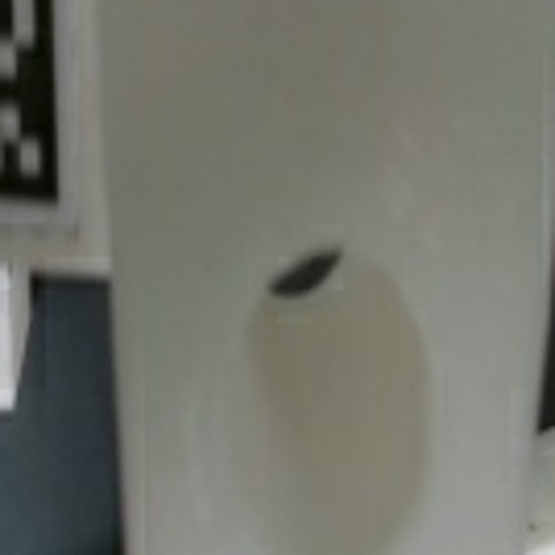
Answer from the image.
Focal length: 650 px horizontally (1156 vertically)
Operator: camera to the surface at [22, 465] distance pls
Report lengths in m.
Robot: around 0.218 m
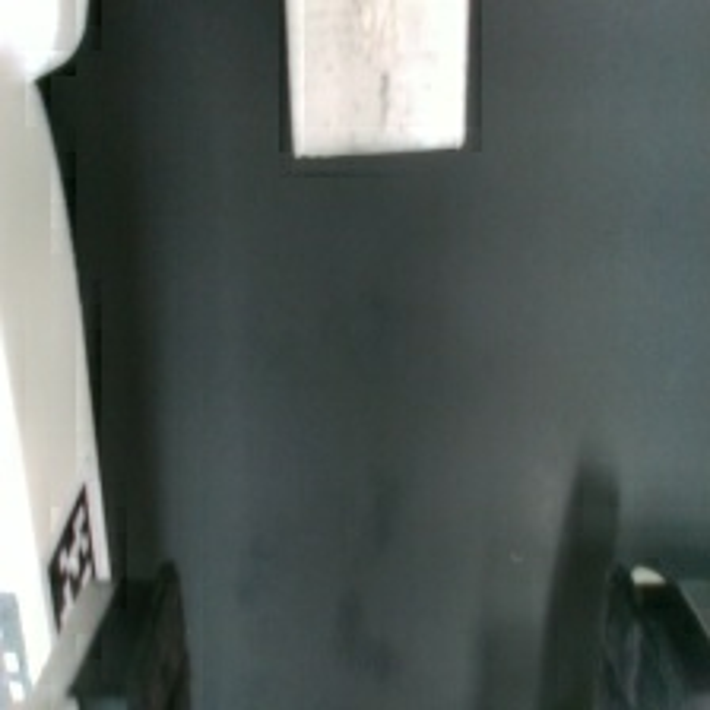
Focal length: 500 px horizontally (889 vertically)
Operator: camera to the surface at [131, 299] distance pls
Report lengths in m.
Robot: around 0.126 m
